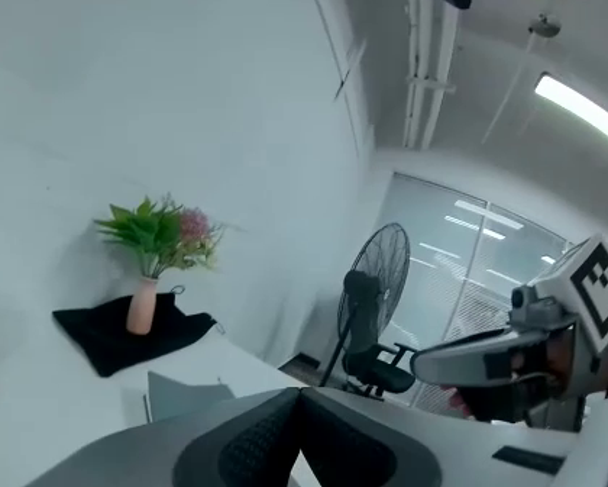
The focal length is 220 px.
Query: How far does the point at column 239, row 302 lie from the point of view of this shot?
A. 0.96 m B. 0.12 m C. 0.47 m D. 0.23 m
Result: A
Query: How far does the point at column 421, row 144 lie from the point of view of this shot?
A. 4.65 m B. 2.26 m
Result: B
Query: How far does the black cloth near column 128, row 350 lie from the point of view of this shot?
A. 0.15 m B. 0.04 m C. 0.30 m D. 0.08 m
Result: C
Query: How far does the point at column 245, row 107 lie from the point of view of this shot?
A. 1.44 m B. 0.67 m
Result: B
